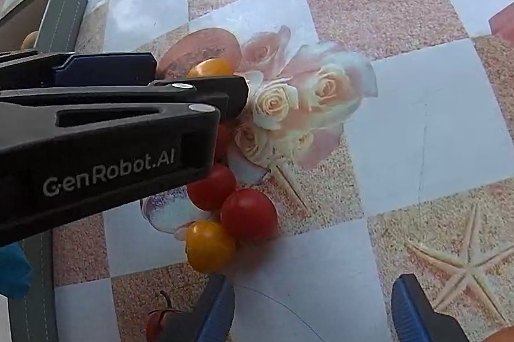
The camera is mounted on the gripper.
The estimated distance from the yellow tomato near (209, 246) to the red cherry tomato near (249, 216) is 2.0 centimetres.
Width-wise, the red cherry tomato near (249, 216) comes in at 2.1 centimetres.
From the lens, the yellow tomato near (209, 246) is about 13.5 centimetres away.
